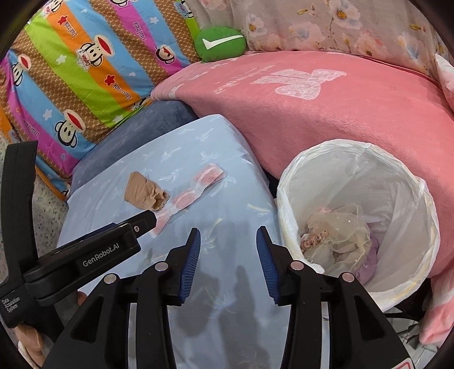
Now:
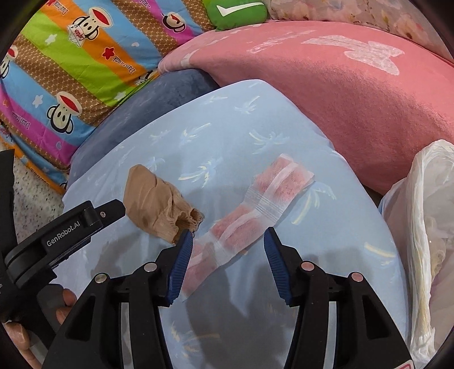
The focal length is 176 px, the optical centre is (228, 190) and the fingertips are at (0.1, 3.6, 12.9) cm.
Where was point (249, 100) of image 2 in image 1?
[206, 132]
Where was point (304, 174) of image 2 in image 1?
[217, 171]
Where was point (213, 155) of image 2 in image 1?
[179, 166]
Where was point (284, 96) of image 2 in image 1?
[232, 127]
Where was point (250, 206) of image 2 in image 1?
[191, 189]
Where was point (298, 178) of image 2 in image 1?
[213, 173]
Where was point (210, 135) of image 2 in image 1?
[179, 155]
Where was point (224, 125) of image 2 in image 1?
[187, 149]
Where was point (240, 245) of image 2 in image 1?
[183, 205]
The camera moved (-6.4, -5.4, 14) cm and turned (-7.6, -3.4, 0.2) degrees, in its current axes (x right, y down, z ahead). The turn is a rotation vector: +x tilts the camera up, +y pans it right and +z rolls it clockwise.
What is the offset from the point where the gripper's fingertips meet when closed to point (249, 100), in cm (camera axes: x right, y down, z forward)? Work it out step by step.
Match in image 1: (206, 132)
Lens distortion: too large to triangulate
Estimated depth ≈ 25.5 cm
Right of the camera ≈ 3.4 cm
Down from the camera ≈ -14.5 cm
Offset = (right, down, depth) − fingertips = (3.4, -14.5, 25.5) − (0.1, 3.6, 12.9) = (3.3, -18.1, 12.6) cm
Between the fingers? no
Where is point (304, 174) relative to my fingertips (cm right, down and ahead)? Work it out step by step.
Match in image 1: (217, 171)
Lens distortion: too large to triangulate
Estimated depth ≈ 13.7 cm
Right of the camera ≈ 6.4 cm
Down from the camera ≈ -1.4 cm
Offset = (right, down, depth) − fingertips = (6.4, -1.4, 13.7) − (0.1, 3.6, 12.9) = (6.3, -5.0, 0.8) cm
Between the fingers? no
